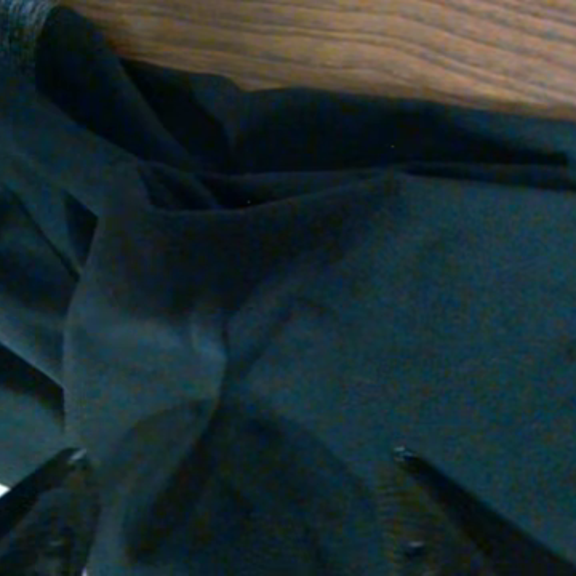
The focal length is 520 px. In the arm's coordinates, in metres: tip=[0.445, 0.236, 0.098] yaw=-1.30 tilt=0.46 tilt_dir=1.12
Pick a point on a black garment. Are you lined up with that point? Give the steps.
Black garment: at (234, 287)
Going straight down, the gripper lands at: (323, 360)
Error right in the image ~ -0.026 m
Error up in the image ~ 0.025 m
Image right, in the arm's axes = (cos(yaw), sin(yaw)) = (cos(-1.30), sin(-1.30)) = (0.267, -0.964)
Image up, in the arm's axes = (-sin(yaw), cos(yaw)) = (0.964, 0.267)
Move = error right * image right + error up * image up = -0.026 * (0.267, -0.964) + 0.025 * (0.964, 0.267) = (0.017, 0.032) m
Target = tip + move = (0.445, 0.236) + (0.017, 0.032) = (0.462, 0.268) m
Distance to move = sqrt(0.017**2 + 0.032**2) = 0.036 m
Lined up (within 0.02 m)? 0.036 >= 0.02, so no
